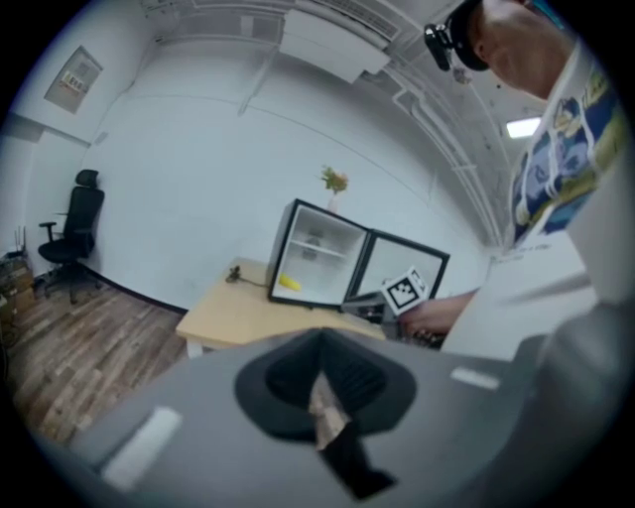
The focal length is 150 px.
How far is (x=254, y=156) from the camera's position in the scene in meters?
1.108

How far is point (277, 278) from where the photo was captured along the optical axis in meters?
0.628

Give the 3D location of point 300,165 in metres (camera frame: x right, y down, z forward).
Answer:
(-0.171, -0.816, 1.248)

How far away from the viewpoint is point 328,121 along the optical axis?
1249 millimetres

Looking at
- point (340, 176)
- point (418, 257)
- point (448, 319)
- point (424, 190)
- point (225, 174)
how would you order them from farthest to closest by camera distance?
point (424, 190) → point (225, 174) → point (340, 176) → point (418, 257) → point (448, 319)

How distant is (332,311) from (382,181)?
1.546m

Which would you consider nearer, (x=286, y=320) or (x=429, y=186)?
(x=286, y=320)

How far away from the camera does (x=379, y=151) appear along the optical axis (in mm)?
1490

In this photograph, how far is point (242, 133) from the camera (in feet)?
3.376

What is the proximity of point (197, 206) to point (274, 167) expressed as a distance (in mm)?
745

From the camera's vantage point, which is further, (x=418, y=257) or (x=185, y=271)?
(x=185, y=271)

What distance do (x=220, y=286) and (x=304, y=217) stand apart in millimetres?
529

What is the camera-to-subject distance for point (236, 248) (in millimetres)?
1206

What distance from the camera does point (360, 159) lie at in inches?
56.28

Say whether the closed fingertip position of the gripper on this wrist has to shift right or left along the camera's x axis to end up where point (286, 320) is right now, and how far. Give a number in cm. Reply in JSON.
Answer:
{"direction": "left", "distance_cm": 13.7}

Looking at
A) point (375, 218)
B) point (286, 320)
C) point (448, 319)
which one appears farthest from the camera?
point (375, 218)

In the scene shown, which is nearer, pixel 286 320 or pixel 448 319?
pixel 448 319

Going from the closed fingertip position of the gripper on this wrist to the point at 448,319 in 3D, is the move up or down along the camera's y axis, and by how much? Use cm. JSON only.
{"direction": "down", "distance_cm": 8.6}

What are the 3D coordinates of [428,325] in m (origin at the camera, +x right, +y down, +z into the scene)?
(0.234, 0.154, 0.261)

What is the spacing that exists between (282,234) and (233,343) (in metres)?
0.447

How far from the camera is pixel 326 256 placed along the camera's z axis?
914 millimetres

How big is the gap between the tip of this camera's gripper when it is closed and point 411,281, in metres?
0.219

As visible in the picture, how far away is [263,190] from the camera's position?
46.87 inches

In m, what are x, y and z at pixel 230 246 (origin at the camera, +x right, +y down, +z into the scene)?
(-0.763, -0.065, 1.187)

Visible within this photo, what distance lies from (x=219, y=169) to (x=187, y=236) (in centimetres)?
64.6

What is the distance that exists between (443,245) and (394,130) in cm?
200.6

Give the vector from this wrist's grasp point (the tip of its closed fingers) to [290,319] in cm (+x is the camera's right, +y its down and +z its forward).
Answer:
(-12.5, 21.6, 46.6)
